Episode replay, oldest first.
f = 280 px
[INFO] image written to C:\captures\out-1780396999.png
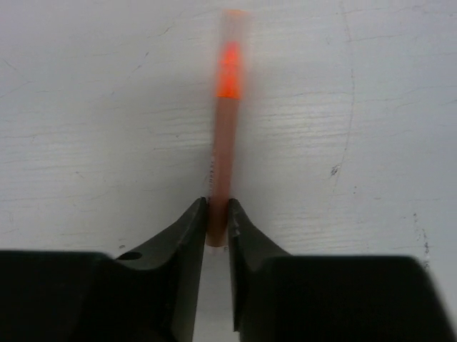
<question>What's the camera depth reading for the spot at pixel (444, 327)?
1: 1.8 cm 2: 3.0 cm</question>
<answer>2: 3.0 cm</answer>
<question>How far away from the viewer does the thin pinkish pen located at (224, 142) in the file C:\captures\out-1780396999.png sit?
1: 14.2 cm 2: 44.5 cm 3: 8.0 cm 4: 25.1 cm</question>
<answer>1: 14.2 cm</answer>
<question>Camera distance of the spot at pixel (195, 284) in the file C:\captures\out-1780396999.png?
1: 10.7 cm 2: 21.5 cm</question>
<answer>1: 10.7 cm</answer>
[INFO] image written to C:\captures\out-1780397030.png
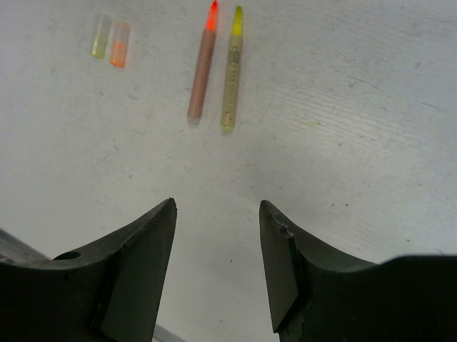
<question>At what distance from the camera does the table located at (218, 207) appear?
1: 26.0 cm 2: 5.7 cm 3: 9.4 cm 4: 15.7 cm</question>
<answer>1: 26.0 cm</answer>
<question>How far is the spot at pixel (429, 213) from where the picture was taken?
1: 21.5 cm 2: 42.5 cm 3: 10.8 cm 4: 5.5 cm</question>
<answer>1: 21.5 cm</answer>
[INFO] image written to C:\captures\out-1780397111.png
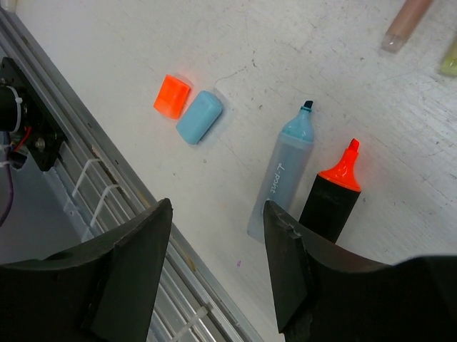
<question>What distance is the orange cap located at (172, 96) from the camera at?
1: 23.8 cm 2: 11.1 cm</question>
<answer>1: 23.8 cm</answer>
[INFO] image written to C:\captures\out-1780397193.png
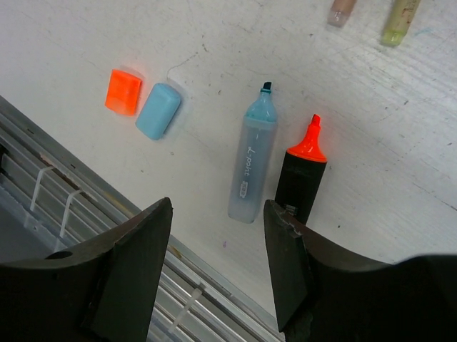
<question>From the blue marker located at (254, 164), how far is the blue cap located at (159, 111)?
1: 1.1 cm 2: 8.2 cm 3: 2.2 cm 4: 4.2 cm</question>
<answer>2: 8.2 cm</answer>
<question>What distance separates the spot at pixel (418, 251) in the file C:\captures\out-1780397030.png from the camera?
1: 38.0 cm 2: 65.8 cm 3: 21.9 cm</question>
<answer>3: 21.9 cm</answer>
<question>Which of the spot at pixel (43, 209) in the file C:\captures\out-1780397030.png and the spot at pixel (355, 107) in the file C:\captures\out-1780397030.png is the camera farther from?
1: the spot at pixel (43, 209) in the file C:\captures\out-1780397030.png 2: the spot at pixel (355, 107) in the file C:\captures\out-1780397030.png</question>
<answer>1: the spot at pixel (43, 209) in the file C:\captures\out-1780397030.png</answer>
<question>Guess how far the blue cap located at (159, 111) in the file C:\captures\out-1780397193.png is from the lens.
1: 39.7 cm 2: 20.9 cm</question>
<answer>2: 20.9 cm</answer>
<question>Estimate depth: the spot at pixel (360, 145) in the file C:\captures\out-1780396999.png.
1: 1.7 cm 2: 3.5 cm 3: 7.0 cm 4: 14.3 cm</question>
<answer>4: 14.3 cm</answer>
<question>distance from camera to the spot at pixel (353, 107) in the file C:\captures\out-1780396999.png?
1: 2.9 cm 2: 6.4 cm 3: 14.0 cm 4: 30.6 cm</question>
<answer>3: 14.0 cm</answer>
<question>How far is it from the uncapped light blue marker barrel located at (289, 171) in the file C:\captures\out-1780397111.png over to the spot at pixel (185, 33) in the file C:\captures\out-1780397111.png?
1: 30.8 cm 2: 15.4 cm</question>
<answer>2: 15.4 cm</answer>
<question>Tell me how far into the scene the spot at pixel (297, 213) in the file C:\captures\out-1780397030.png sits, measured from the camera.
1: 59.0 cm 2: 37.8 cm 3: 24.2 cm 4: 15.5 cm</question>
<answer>3: 24.2 cm</answer>
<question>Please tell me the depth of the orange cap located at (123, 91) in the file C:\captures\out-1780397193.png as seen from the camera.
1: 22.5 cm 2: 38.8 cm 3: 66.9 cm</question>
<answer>1: 22.5 cm</answer>
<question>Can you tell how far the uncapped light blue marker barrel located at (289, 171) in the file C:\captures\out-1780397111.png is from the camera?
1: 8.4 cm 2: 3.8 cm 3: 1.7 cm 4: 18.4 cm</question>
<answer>4: 18.4 cm</answer>
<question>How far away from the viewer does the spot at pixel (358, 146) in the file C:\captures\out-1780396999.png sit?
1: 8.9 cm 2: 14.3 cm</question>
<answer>2: 14.3 cm</answer>
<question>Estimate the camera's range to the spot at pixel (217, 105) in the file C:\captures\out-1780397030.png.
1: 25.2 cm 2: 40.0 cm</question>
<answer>1: 25.2 cm</answer>
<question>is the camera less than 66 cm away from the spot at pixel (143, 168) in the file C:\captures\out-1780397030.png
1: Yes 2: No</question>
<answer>1: Yes</answer>
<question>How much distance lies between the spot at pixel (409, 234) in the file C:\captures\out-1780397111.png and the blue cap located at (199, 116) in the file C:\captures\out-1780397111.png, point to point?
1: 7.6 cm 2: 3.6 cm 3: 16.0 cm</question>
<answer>3: 16.0 cm</answer>
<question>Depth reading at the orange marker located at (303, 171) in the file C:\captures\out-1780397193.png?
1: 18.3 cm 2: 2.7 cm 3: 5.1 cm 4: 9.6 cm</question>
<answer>1: 18.3 cm</answer>
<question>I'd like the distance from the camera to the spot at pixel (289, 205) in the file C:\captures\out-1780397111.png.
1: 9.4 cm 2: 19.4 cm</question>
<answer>2: 19.4 cm</answer>
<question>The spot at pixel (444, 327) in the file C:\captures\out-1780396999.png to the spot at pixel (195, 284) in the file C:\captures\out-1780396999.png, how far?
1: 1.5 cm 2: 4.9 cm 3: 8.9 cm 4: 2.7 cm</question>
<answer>3: 8.9 cm</answer>
